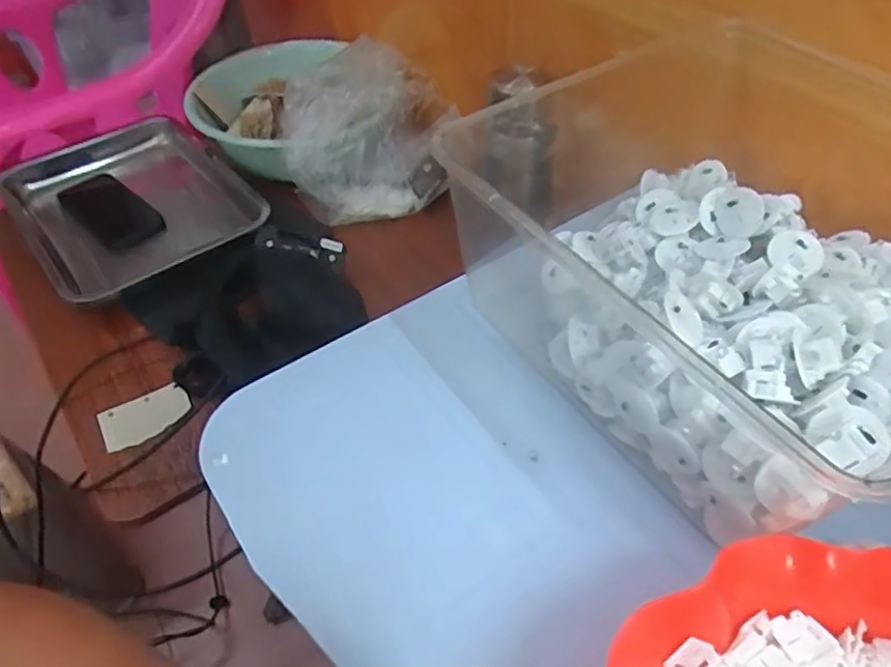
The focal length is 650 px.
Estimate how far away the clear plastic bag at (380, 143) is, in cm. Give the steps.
Opposite edges: (363, 37), (363, 222)
Real size ≈ 24.1 cm
Size in the image = 222 - 37 = 185 px
Distance from the camera = focal length × real size / size in the image = 650 × 24.1 / 185 = 84.7 cm
